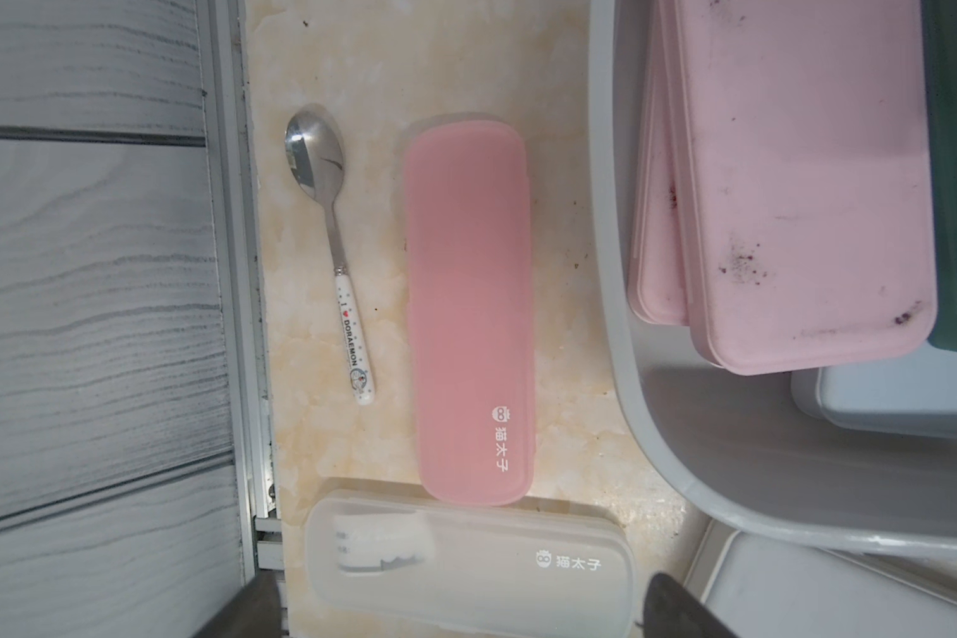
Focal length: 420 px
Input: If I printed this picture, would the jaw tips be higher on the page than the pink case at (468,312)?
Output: No
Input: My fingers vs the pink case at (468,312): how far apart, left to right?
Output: Right by 0.5 inches
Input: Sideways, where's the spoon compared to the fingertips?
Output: Left by 2.4 inches
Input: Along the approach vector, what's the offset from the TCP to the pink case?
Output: 6.7 inches
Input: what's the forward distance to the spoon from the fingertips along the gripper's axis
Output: 7.4 inches
